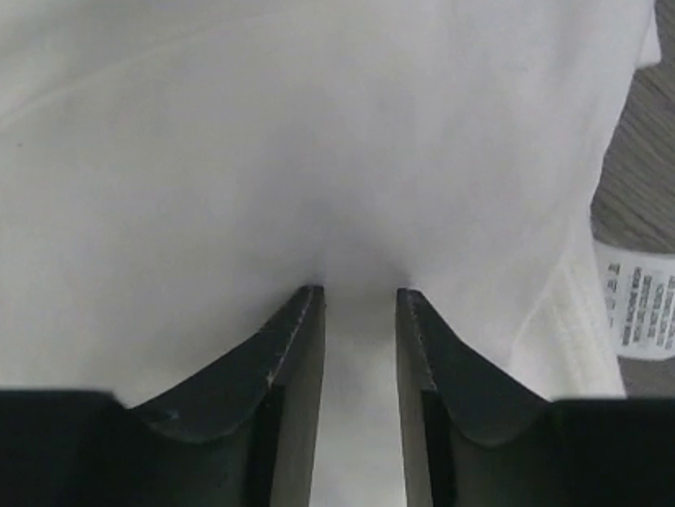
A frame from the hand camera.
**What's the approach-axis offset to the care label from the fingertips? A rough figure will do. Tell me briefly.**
Roughly 4cm.

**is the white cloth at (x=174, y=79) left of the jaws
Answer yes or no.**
yes

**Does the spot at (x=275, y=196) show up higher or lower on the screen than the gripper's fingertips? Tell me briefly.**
The spot at (x=275, y=196) is higher in the image.

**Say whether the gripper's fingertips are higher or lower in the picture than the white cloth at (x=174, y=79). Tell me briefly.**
In the picture, the gripper's fingertips appear lower than the white cloth at (x=174, y=79).

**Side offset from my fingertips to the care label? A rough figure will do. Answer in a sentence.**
It's 10cm right.

